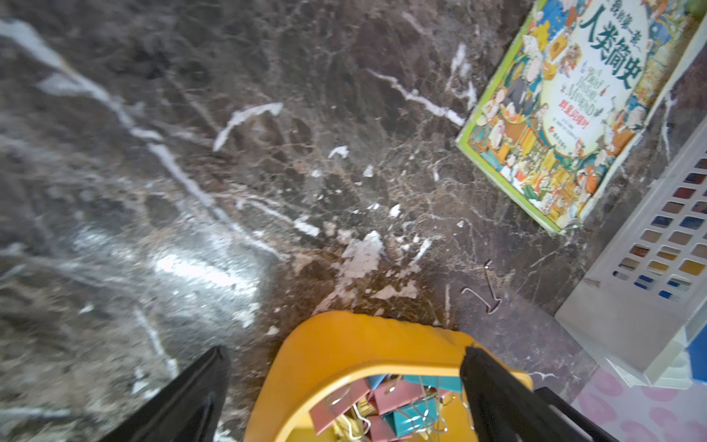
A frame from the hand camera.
Would pushing the teal binder clip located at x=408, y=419 toward the gripper mean moving it leftward in the camera's view? Answer: Yes
If the gripper slid straight sideways into the teal binder clip, which side of the teal binder clip, as the camera sees it, would take the hit, left or right? Answer: Left
